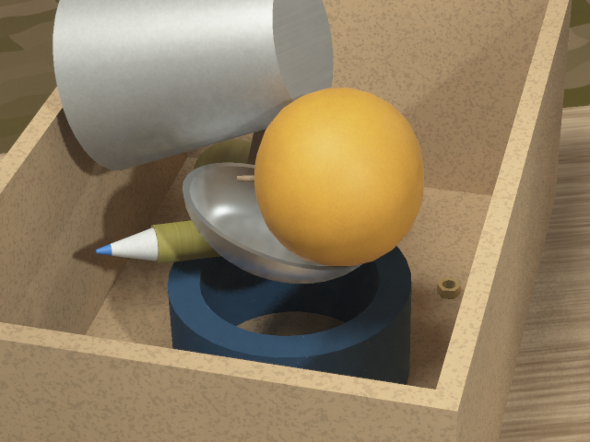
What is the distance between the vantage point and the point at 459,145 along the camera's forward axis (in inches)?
31.87

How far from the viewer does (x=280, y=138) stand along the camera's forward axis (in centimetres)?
61.2

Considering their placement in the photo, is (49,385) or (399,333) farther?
(399,333)

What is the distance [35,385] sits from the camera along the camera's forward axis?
56.1cm

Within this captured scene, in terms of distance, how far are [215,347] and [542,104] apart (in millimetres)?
168

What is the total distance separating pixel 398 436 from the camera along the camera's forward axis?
53.1cm

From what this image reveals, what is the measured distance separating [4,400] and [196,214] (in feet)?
0.371

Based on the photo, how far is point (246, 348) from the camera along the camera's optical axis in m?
0.653

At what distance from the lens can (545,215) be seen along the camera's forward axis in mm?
773

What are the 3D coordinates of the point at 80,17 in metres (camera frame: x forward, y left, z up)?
(0.656, 0.086, 0.082)

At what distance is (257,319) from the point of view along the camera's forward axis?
0.745m

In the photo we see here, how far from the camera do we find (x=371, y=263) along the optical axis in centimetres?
70.3

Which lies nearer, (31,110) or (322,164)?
(322,164)

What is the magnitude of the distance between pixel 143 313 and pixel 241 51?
0.544 feet

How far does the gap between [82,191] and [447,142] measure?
197mm

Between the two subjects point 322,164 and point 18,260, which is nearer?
point 322,164

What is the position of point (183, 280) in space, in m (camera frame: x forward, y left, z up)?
(0.691, 0.047, -0.025)
